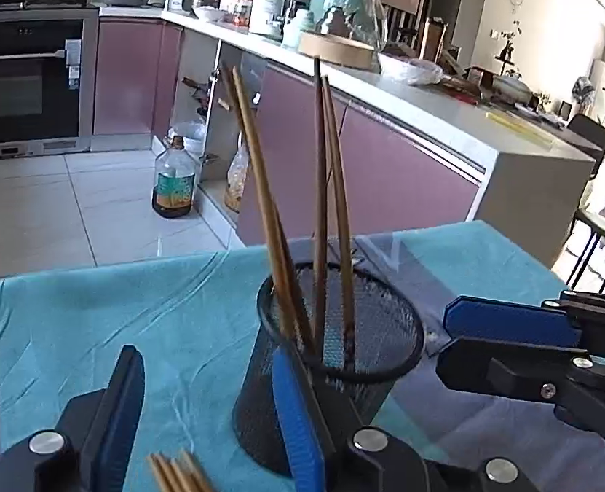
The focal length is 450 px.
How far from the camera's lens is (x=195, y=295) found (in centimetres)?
32.6

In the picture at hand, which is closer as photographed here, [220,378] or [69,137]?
[220,378]

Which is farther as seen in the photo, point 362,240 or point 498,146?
point 498,146

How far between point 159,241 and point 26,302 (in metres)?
1.438

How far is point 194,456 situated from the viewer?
0.219 m

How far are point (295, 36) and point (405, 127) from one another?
73.0cm

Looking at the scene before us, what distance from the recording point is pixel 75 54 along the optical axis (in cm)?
182.9

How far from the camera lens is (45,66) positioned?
1.784 m

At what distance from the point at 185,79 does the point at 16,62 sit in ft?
2.782

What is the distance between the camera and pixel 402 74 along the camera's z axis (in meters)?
1.064

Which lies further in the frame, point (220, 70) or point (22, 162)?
point (22, 162)

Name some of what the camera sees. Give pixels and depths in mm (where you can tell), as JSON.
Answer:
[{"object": "black mesh cup", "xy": [331, 356]}, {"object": "oven", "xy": [14, 86], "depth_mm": 1745}, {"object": "oil bottle", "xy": [176, 184], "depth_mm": 1730}]

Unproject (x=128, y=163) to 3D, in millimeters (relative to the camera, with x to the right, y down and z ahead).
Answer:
(-883, -428, 2146)

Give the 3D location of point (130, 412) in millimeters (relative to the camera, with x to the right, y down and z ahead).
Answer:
(-39, 39, 93)

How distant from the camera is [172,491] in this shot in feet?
0.645

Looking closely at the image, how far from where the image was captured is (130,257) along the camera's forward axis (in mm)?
1516

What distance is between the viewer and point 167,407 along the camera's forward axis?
0.241 m

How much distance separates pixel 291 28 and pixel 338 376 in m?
1.492
